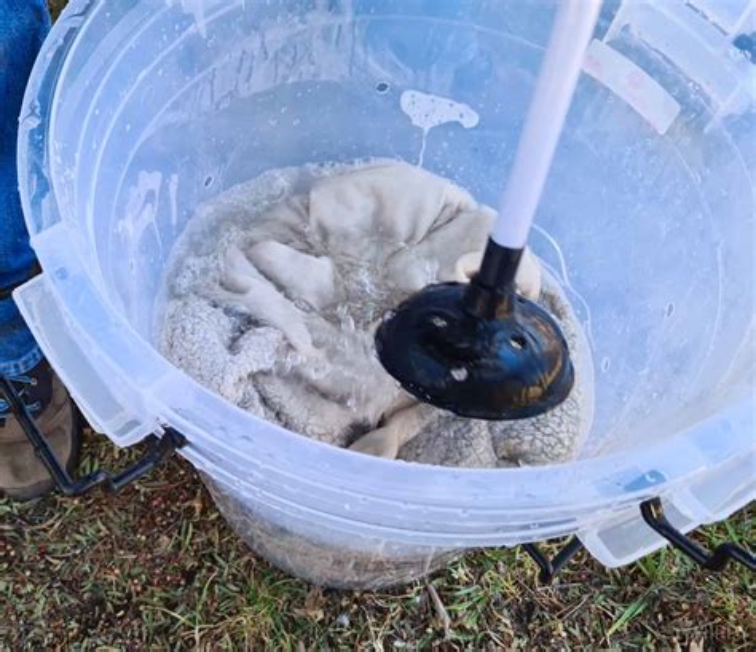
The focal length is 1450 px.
Between the black plunger head and the white towel, the one that lies farther from the camera is the white towel.
From the lens, pixel column 504, row 488 is about 86cm away.
Measured from the camera, pixel column 468, row 404 is 96cm away.
Pixel column 579, row 326 is at a depth of 127cm.
